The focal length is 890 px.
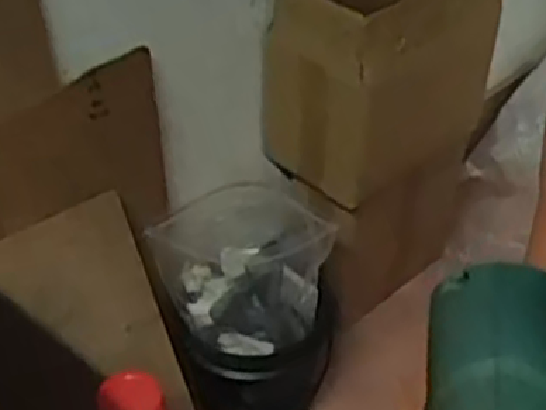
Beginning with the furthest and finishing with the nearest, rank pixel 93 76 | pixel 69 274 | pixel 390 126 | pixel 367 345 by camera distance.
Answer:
pixel 367 345 → pixel 390 126 → pixel 69 274 → pixel 93 76

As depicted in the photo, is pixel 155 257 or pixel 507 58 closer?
pixel 155 257

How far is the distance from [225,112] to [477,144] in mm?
482

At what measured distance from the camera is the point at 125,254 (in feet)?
3.056

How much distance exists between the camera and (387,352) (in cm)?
120.4

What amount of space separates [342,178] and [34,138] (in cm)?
36.0

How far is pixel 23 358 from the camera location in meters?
0.924

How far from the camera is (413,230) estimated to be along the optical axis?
1261mm

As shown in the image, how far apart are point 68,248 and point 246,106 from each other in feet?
0.983

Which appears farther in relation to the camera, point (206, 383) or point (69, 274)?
point (206, 383)

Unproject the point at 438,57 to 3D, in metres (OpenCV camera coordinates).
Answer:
(0.189, -0.169, 1.028)

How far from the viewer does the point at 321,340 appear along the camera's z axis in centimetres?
105.6

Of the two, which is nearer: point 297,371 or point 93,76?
point 93,76

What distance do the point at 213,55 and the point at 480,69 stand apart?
365mm

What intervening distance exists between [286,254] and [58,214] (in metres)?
0.253

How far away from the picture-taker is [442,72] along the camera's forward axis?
104.8 cm

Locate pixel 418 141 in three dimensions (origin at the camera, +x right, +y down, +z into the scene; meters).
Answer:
(0.174, -0.075, 1.069)

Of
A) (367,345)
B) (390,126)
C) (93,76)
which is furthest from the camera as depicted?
(367,345)

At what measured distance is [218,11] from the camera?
885mm

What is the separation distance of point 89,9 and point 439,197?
2.137 ft

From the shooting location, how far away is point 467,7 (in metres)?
1.046

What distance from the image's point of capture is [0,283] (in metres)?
0.881

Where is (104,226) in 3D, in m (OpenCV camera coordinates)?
(-0.171, 0.022, 0.905)
